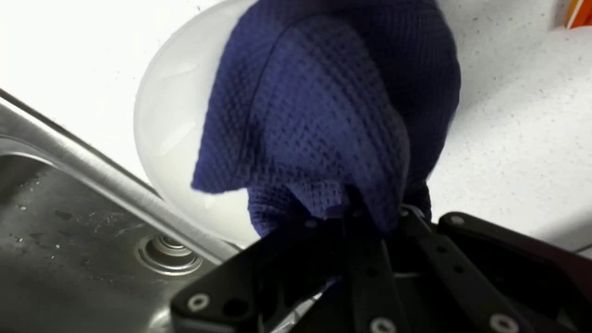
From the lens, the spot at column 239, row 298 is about 8.9 centimetres away.
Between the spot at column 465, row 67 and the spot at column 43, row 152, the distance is 36.6 centimetres.
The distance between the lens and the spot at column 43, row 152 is 30.3 centimetres.
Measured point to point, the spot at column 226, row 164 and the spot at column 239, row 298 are 7.6 centimetres apart.
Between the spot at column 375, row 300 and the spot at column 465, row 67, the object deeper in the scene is the spot at column 465, row 67.
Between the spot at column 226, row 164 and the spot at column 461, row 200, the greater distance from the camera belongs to the spot at column 461, row 200.
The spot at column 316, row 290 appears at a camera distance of 12.3 centimetres.
